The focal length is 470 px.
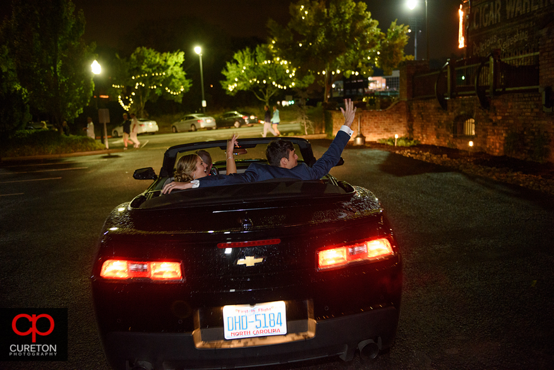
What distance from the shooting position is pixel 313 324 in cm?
251

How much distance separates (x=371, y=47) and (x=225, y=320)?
3196cm

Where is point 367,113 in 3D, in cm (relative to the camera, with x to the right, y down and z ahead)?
(389, -307, 2017)

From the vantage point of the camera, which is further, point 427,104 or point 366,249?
point 427,104

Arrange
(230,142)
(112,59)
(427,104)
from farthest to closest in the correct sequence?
(112,59), (427,104), (230,142)

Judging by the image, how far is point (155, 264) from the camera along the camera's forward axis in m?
2.50

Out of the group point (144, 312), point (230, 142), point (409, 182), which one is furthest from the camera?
point (409, 182)

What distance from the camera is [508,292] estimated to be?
4156mm

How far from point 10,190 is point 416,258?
420 inches

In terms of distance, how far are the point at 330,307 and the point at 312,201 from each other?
26.7 inches

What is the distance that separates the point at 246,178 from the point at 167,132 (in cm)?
4126

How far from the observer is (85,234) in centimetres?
693

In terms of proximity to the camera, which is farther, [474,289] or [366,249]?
[474,289]

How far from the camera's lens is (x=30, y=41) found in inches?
911

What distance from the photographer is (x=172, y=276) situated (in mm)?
2482

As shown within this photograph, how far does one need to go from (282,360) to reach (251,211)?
0.83 m

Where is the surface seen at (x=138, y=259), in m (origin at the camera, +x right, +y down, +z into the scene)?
(-0.74, 0.40, 2.51)

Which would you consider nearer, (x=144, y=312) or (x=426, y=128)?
(x=144, y=312)

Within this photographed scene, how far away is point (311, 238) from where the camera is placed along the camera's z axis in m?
2.54

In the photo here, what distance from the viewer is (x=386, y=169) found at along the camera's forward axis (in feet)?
40.4

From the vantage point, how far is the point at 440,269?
15.9ft

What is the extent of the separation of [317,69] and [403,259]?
26.6m

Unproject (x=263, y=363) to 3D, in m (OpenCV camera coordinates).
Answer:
(-0.07, 0.96, 2.52)
